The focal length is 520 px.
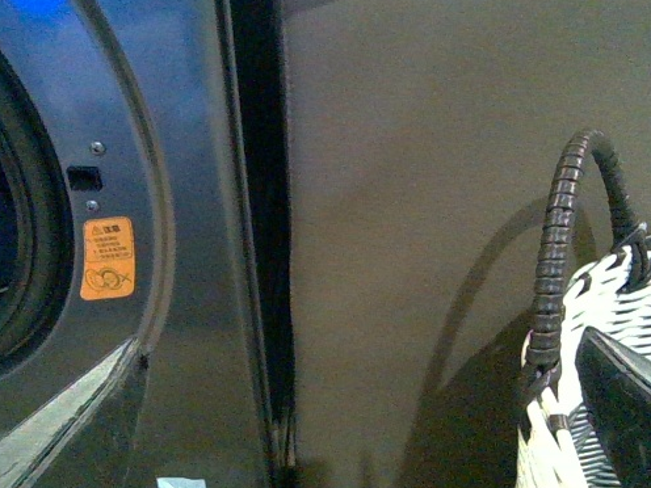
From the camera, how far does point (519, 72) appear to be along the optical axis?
0.276 metres

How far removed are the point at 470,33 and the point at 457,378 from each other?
246 mm

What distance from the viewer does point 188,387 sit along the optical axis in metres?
0.373

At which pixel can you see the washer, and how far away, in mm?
[110,104], 268 mm

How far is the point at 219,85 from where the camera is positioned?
10.33 inches

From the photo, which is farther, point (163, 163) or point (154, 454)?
point (154, 454)

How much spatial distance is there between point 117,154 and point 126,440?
0.742 ft

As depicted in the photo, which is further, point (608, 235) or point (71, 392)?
point (608, 235)

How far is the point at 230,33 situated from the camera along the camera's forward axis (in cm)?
26.1

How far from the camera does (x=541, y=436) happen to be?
0.623 ft

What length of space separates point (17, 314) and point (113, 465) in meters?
0.323

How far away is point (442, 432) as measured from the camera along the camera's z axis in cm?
42.6

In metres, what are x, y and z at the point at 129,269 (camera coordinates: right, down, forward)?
(-0.123, 0.016, 0.324)

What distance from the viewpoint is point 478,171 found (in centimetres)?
30.6

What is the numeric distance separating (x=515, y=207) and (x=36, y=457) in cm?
29.8

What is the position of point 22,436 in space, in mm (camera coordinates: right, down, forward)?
(-41, 26, 70)

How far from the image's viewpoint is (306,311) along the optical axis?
37.5 cm

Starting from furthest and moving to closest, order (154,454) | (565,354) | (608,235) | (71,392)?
(154,454)
(608,235)
(565,354)
(71,392)

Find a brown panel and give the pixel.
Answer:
(437,169)
